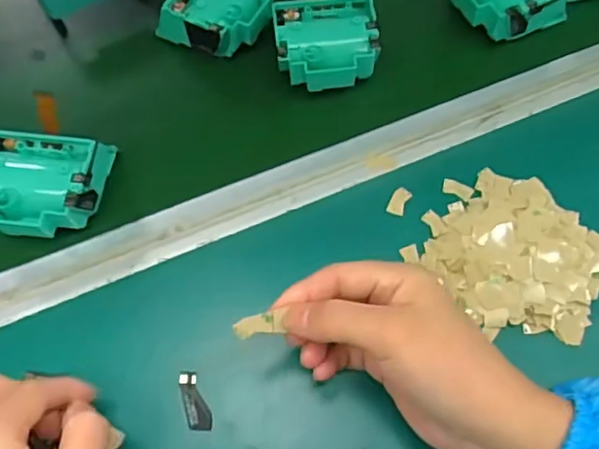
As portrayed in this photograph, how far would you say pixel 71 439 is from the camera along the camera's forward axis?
299 millimetres

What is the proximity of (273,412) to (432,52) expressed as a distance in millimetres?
297

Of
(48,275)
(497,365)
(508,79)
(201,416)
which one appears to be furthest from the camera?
(508,79)

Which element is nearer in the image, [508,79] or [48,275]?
[48,275]

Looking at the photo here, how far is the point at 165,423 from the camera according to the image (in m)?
0.372

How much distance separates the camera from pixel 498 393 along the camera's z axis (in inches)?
11.79

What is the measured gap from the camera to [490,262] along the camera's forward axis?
39.4cm

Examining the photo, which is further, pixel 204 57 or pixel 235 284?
pixel 204 57

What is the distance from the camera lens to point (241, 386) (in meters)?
0.381

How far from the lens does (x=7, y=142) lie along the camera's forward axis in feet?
1.407

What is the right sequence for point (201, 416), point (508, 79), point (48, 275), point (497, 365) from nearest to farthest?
point (497, 365) < point (201, 416) < point (48, 275) < point (508, 79)

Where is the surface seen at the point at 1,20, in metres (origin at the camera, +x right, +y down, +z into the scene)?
(-0.246, -0.169, 0.526)

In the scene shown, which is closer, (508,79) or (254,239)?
(254,239)

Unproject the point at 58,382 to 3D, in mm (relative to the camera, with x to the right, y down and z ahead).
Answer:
(-128, 84, 337)

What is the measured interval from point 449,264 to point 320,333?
0.409ft

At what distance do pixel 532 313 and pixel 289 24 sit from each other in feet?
0.860

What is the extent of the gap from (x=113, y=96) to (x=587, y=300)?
1.213ft

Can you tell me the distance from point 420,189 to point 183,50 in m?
0.217

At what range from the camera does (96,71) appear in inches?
19.51

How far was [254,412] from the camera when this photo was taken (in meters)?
0.372

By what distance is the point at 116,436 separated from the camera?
369mm

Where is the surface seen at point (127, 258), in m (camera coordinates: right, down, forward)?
(-0.113, 0.022, 0.417)

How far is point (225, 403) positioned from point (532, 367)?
19.2cm
